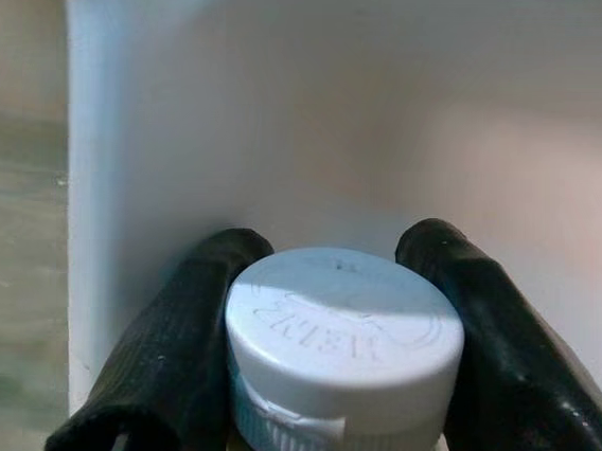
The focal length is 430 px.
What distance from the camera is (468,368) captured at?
6.3 cm

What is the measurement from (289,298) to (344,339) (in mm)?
16

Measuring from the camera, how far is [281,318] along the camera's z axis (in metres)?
0.067

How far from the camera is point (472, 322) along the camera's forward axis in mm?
62

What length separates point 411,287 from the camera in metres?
0.069

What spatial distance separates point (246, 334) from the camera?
0.062 m

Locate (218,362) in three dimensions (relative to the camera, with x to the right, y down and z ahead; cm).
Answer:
(-1.2, 1.9, 6.0)

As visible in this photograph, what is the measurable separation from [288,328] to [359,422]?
1.6 cm

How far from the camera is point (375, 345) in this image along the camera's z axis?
2.31 inches

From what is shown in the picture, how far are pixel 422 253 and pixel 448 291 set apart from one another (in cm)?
1.4

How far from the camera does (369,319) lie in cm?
6.4

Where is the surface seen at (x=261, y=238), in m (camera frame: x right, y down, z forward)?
(-0.008, 0.002, 0.084)

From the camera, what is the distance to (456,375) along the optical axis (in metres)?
0.063

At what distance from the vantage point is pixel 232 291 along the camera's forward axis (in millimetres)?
68

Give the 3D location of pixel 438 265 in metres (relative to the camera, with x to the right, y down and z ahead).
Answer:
(0.024, 0.007, 0.075)

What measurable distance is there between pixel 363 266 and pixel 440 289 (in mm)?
14
